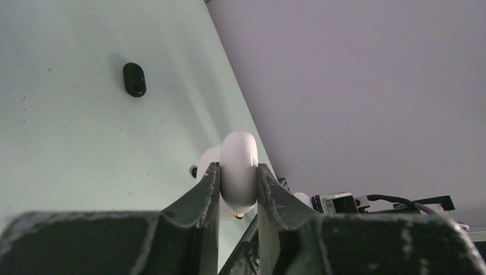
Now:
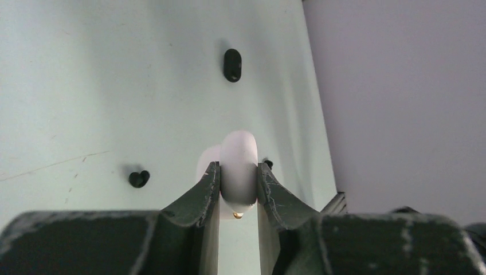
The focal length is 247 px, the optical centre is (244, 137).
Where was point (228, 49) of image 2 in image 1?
[126, 64]
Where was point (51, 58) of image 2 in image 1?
out of view
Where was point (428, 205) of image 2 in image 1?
[353, 172]
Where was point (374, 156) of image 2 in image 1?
[301, 139]
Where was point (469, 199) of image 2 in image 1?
[381, 159]
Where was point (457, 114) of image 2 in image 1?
[357, 88]
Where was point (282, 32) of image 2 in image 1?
[187, 37]
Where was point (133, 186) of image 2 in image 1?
hidden
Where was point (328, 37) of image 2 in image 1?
[237, 35]
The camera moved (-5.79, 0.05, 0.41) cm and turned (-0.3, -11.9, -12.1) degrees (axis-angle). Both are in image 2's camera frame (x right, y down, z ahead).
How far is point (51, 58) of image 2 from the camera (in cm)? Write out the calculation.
Match in image 1: out of view, so can't triangulate
Depth ≈ 26.3 cm
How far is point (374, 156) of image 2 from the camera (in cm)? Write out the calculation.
Match in image 1: (301, 139)
Lens distortion: small
With the camera's turn undone = (301, 139) rotated by (0.3, 11.9, 12.1) degrees = (356, 156)
Parallax in x = 356 - 374 = -18 px
Pixels from centre = 356 - 244 = 112 px
Depth = (focal length * move right - pixels from centre * move ahead) / parallax = (247 * (-5.79) - 112 * 0.41) / (-18) = (-1430.13 - 45.92) / (-18) = -1476.05 / (-18) = 82.0 cm
